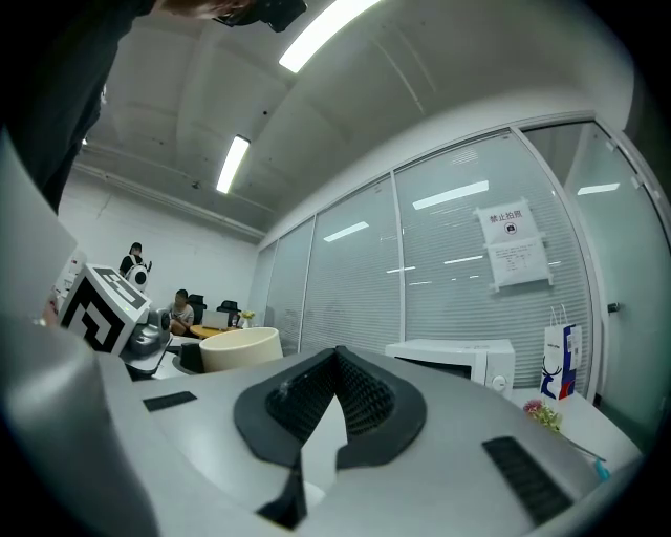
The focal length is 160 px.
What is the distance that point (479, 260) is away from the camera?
0.668 meters

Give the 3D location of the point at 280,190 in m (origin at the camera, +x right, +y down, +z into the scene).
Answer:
(-1.184, -1.715, 3.053)

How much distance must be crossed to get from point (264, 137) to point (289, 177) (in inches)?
34.74

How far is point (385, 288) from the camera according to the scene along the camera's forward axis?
1036 millimetres

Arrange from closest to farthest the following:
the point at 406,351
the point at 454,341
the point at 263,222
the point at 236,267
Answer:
the point at 406,351 < the point at 454,341 < the point at 236,267 < the point at 263,222

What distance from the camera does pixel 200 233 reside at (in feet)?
8.660

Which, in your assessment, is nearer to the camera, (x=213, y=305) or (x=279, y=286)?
(x=279, y=286)

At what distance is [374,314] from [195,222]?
375.1 cm

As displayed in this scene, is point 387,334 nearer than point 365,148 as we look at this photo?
Yes

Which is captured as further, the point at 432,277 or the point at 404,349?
the point at 432,277

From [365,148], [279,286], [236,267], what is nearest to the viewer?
[365,148]

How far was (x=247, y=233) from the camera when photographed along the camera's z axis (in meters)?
3.105

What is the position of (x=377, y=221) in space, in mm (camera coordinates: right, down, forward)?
(336, -398, 1226)

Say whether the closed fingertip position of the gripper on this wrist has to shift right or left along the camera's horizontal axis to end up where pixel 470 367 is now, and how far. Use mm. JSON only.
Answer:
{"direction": "right", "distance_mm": 372}

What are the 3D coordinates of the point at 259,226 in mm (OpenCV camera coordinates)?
(-1823, -1072, 3480)

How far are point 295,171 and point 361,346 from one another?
9.815ft

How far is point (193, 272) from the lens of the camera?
2473 mm

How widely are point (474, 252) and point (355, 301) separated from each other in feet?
2.750

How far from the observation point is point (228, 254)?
300.8 centimetres

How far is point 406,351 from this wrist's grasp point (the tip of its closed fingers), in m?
0.500

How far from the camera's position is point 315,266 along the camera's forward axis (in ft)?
5.478

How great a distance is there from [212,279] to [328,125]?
3399 mm

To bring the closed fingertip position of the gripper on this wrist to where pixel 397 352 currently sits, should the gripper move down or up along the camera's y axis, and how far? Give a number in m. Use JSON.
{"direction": "down", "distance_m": 0.235}

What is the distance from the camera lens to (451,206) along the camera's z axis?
83.3cm

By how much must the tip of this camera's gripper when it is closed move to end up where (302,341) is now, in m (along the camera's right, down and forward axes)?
(-0.334, 0.656, 1.401)

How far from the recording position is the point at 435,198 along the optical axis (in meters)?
0.918

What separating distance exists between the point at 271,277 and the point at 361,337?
1904 millimetres
